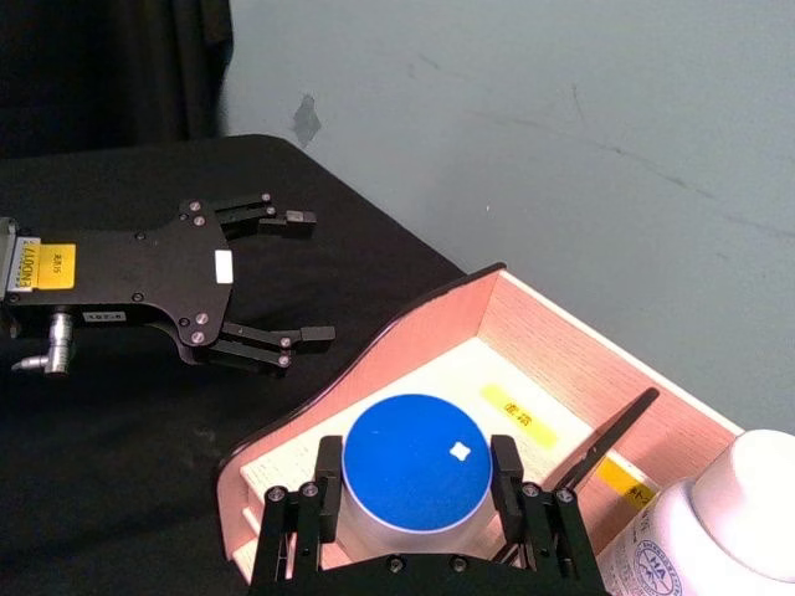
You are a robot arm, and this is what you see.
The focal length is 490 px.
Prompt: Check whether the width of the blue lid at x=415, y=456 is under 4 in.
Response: Yes.

